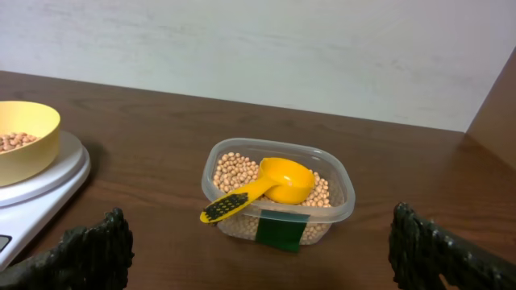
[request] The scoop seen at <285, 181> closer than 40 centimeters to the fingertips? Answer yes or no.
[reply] yes
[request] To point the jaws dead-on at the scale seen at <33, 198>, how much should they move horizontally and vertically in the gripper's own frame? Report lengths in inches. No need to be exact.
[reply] 9 inches to the left; 4 inches down
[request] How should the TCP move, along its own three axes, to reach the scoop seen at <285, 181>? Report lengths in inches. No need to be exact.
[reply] 1 inch to the right; 3 inches down; 7 inches forward
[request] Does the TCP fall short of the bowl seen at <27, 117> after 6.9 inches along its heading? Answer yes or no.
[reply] yes
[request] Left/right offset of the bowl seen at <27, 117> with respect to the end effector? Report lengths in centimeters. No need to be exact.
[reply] 27 centimeters to the left
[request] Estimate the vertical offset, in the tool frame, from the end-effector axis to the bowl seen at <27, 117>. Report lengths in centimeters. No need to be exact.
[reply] 3 centimeters down
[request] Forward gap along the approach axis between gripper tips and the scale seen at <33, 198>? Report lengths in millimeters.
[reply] roughly 148 millimeters
